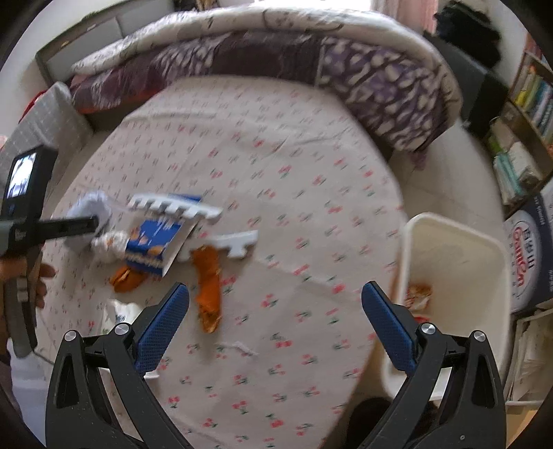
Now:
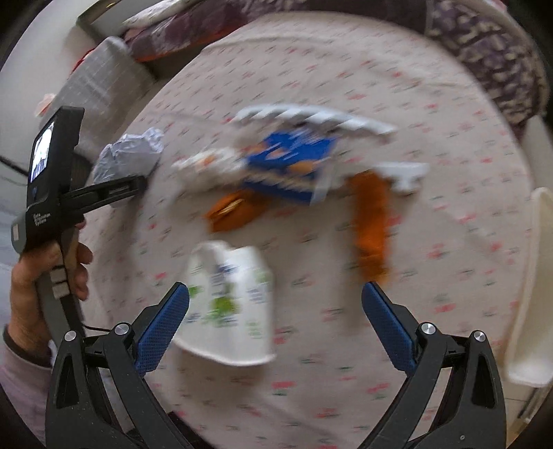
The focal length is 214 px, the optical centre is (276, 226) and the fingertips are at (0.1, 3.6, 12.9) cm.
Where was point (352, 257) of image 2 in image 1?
[199, 309]
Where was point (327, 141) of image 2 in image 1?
[177, 225]
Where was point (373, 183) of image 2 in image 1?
[206, 255]
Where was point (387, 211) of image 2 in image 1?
[221, 274]
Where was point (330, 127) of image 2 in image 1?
[179, 215]
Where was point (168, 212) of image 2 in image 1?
[92, 277]
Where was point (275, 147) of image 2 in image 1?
[143, 235]
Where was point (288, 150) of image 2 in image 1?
[151, 236]
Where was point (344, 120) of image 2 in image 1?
[186, 209]
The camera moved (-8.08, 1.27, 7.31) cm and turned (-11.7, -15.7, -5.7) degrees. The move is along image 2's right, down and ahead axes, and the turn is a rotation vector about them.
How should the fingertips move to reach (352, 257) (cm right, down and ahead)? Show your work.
Same point in image 1: (199, 309)
Lens distortion: too large to triangulate
Depth ≈ 15.0 cm
Right of the camera ≈ 5.6 cm
Down from the camera ≈ 2.3 cm
From the fingertips = (right, down, depth) - fingertips = (5.6, 2.3, 15.0) - (0.1, 3.6, 12.9) = (5.5, -1.3, 2.1) cm
Between the fingers? no
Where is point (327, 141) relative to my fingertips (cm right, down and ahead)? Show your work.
Same point in image 1: (177, 225)
Lens distortion: too large to triangulate
Depth ≈ 14.7 cm
Right of the camera ≈ 3.8 cm
Down from the camera ≈ -6.3 cm
From the fingertips = (right, down, depth) - fingertips = (3.8, -6.3, 14.7) - (0.1, 3.6, 12.9) = (3.7, -9.9, 1.8) cm
Between the fingers? no
